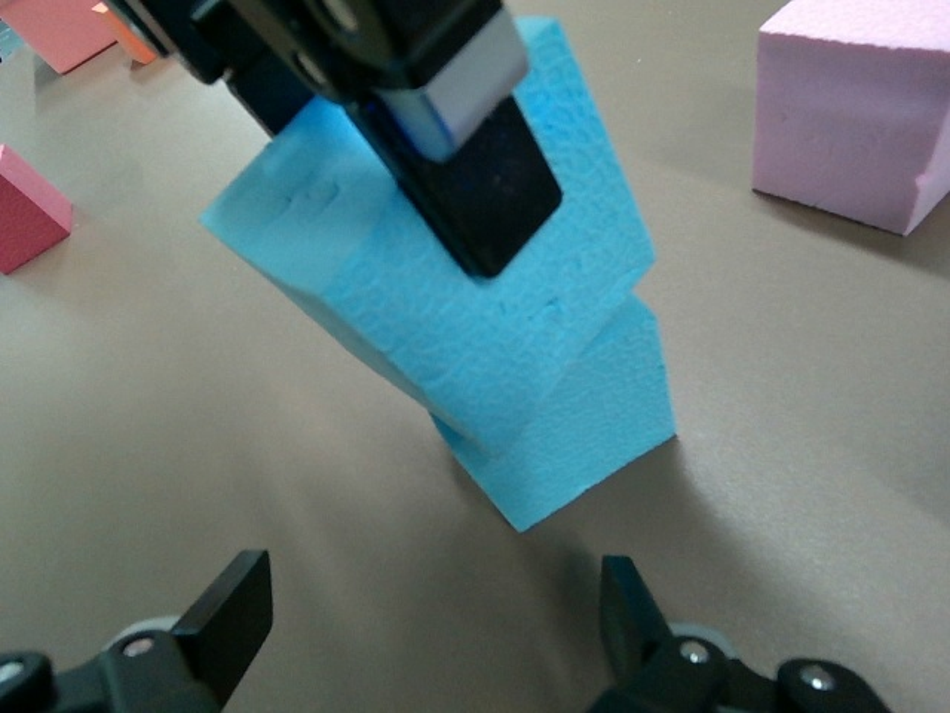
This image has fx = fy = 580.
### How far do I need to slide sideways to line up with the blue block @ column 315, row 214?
1.9 centimetres left

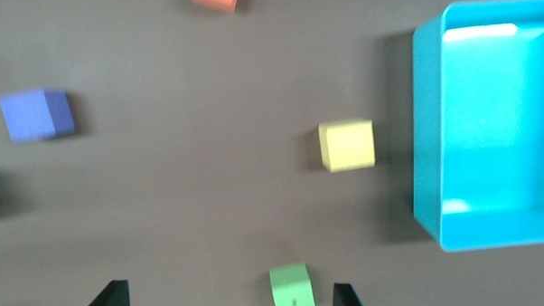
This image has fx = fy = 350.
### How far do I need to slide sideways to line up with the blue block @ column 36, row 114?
28.8 centimetres left

